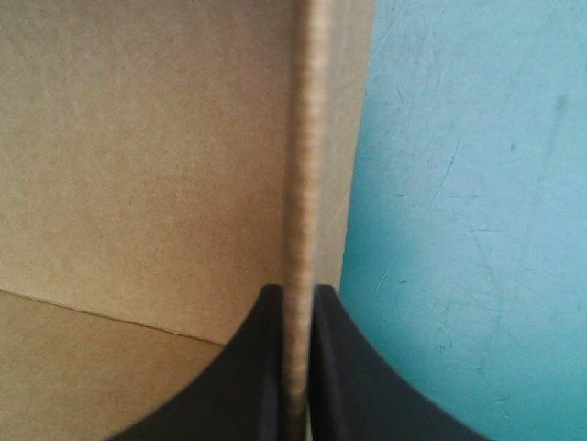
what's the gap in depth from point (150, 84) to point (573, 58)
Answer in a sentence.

Depth difference is 9.7 centimetres.

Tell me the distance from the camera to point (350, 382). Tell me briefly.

7.5 centimetres or so.

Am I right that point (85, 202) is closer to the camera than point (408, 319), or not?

Yes

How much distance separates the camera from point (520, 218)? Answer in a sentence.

That's 27.6 centimetres.

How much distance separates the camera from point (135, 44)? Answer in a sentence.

It's 17.0 centimetres away.

